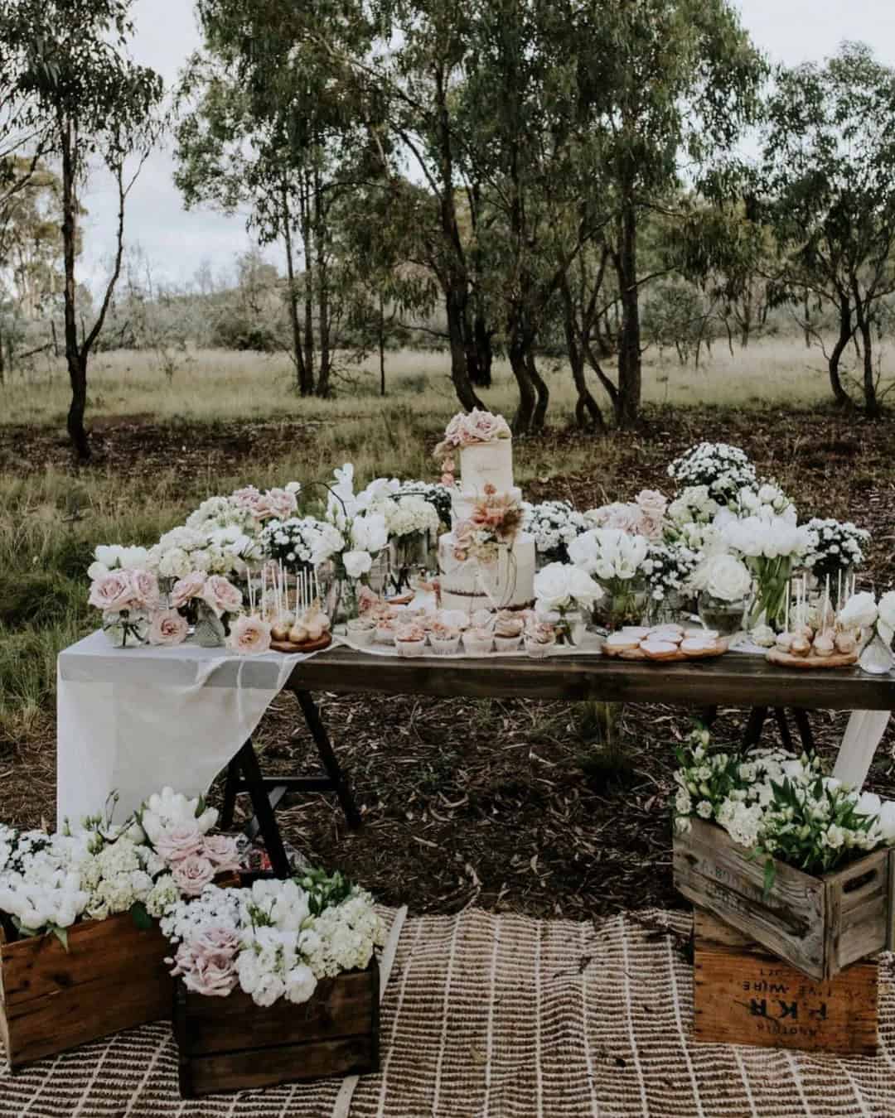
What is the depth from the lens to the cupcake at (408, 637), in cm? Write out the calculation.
Edge pixels: (410, 622), (410, 657)
True size across the line of sight ≈ 8.7 cm
Size in the image = 657 - 622 = 35 px
Focal length ≈ 1130 px
Distance from the camera = focal length · true size / size in the image = 1130 · 8.7 / 35 = 280.9 cm
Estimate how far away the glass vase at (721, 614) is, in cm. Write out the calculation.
Edge pixels: (698, 610), (746, 610)
True size across the line of sight ≈ 12.0 cm
Size in the image = 746 - 698 = 48 px
Distance from the camera = focal length · true size / size in the image = 1130 · 12.0 / 48 = 282.5 cm
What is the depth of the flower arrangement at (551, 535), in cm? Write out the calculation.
Edge pixels: (524, 525), (586, 525)
True size across the line of sight ≈ 18.7 cm
Size in the image = 586 - 524 = 62 px
Distance from the camera = focal length · true size / size in the image = 1130 · 18.7 / 62 = 340.8 cm
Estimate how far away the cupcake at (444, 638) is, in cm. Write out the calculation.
Edge pixels: (439, 621), (439, 655)
True size across the line of sight ≈ 8.4 cm
Size in the image = 655 - 621 = 34 px
Distance from the camera = focal length · true size / size in the image = 1130 · 8.4 / 34 = 279.2 cm
